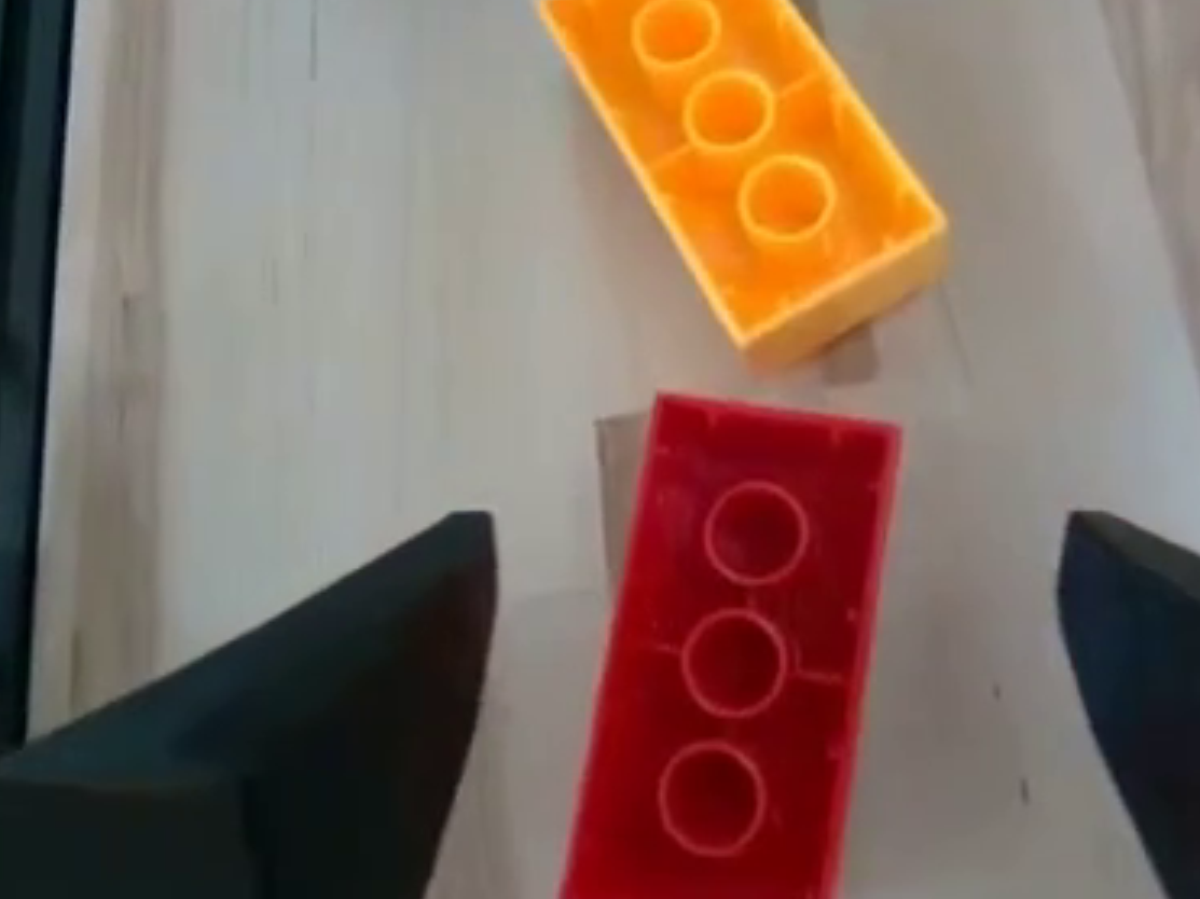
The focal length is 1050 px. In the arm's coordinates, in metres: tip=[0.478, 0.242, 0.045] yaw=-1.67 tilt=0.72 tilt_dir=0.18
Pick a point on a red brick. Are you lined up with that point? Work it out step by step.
Red brick: at (735, 667)
Spot straight below the gripper: (803, 579)
Error right in the image ≈ -0.008 m
Error up in the image ≈ -0.010 m
Image right, in the arm's axes = (cos(yaw), sin(yaw)) = (cos(-1.67), sin(-1.67)) = (-0.099, -0.995)
Image up, in the arm's axes = (-sin(yaw), cos(yaw)) = (0.995, -0.099)
Move = error right × image right + error up × image up = -0.008 × (-0.099, -0.995) + (-0.010) × (0.995, -0.099) = (-0.009, 0.009) m
New position = tip + move = (0.478, 0.242) + (-0.009, 0.009) = (0.469, 0.251) m
Distance to move = √((-0.009)² + 0.009²) = 0.013 m
Lined up (within 0.02 m)? 0.013 < 0.02, so yes
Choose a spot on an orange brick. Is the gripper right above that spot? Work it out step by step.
Orange brick: at (739, 150)
Spot straight below the gripper: (803, 579)
Error right in the image ≈ -0.005 m
Error up in the image ≈ 0.053 m
Image right, in the arm's axes = (cos(yaw), sin(yaw)) = (cos(-1.67), sin(-1.67)) = (-0.099, -0.995)
Image up, in the arm's axes = (-sin(yaw), cos(yaw)) = (0.995, -0.099)
Move = error right × image right + error up × image up = -0.005 × (-0.099, -0.995) + 0.053 × (0.995, -0.099) = (0.053, 0.000) m
New position = tip + move = (0.478, 0.242) + (0.053, 0.000) = (0.531, 0.242) m
Distance to move = √(0.053² + 0.000²) = 0.053 m
Lined up (within 0.02 m)? 0.053 ≥ 0.02, so no
